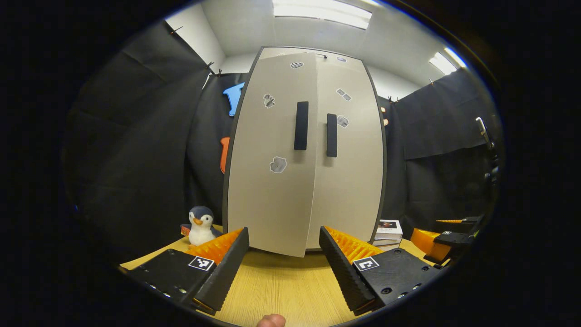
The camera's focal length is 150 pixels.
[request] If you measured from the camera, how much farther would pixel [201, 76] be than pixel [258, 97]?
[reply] roughly 31.5 cm
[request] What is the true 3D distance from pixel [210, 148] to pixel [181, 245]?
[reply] roughly 65.4 cm
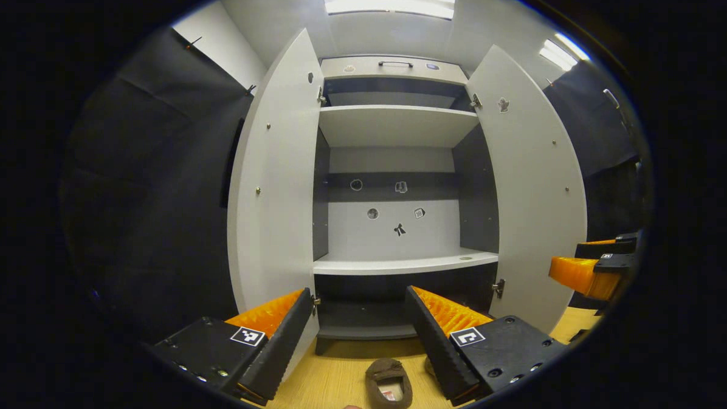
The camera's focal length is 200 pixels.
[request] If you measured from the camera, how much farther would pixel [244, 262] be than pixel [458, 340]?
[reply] roughly 9.8 cm
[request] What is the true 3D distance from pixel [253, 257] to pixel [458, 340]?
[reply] roughly 20.2 cm
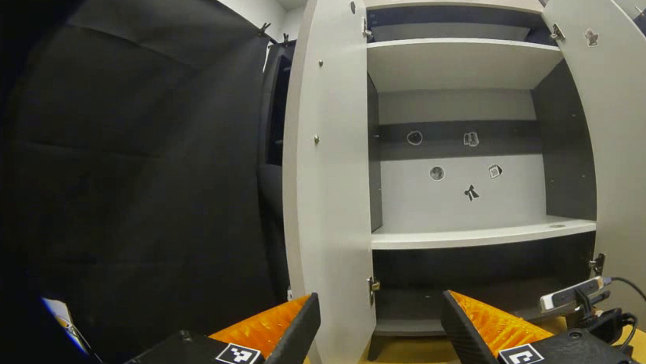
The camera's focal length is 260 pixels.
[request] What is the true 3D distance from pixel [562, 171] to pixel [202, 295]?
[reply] roughly 105.2 cm
